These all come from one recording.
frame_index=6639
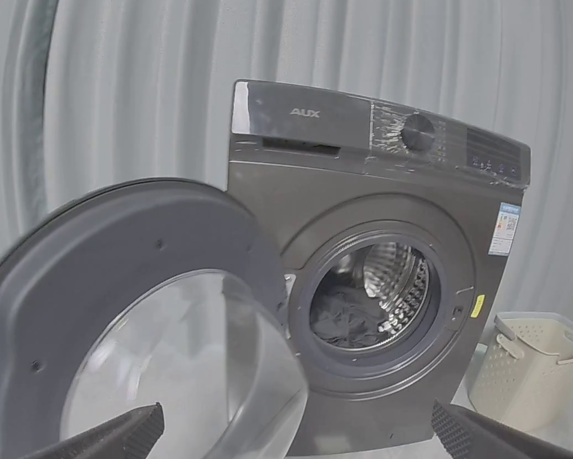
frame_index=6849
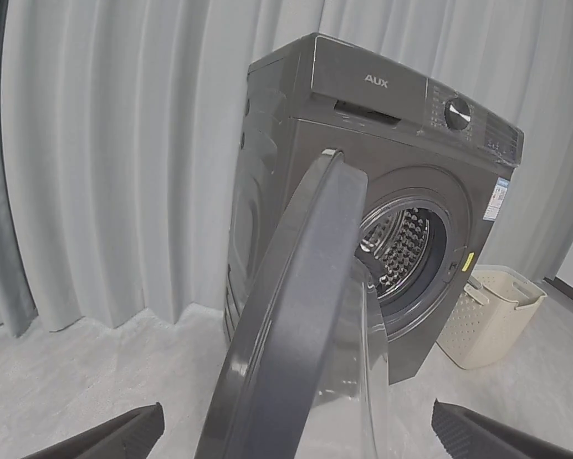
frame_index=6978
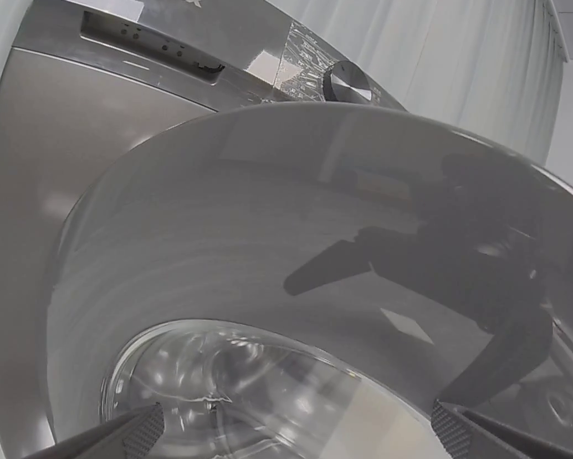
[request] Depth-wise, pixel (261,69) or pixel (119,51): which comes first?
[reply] pixel (119,51)
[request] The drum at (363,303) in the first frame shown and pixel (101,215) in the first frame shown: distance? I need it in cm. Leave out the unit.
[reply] 66.3
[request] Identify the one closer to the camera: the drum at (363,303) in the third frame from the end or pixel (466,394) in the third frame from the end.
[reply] drum at (363,303) in the third frame from the end
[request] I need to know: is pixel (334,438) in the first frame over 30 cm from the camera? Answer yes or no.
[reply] yes
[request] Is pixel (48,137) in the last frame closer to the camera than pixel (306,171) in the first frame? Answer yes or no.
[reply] yes
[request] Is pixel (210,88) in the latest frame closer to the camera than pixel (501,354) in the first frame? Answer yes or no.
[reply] yes
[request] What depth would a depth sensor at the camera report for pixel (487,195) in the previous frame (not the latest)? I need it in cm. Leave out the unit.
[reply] 59.6
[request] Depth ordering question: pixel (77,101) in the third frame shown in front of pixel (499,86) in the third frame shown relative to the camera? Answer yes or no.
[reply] yes
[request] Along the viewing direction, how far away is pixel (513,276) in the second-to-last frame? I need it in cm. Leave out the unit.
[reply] 106.9
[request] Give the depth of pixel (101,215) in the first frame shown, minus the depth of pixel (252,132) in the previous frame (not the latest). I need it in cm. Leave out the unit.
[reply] -44.2
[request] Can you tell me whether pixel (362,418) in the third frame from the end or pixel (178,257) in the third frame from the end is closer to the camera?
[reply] pixel (178,257) in the third frame from the end
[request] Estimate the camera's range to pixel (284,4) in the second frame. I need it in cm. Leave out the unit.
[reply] 73.5
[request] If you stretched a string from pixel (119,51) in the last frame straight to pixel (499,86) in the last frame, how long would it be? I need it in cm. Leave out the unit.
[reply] 174.0
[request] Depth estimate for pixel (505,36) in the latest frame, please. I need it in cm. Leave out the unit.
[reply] 116.8
